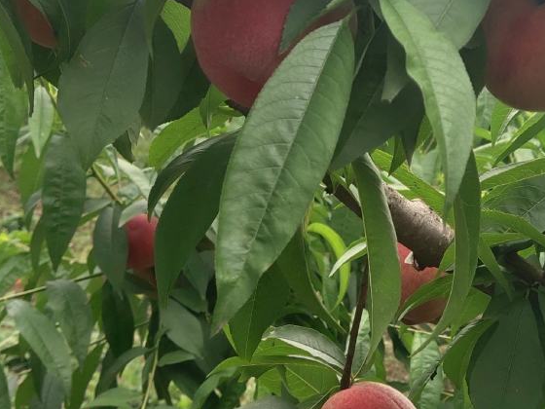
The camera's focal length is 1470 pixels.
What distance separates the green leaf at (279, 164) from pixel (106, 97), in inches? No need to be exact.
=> About 6 inches.
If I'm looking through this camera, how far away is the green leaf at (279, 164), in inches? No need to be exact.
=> About 23 inches.
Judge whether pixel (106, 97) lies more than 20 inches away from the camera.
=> Yes.
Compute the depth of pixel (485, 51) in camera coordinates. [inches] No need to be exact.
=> About 27 inches.
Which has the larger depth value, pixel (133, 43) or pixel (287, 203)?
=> Pixel (133, 43).
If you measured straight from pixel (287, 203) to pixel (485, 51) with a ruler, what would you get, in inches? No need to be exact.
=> About 6 inches.
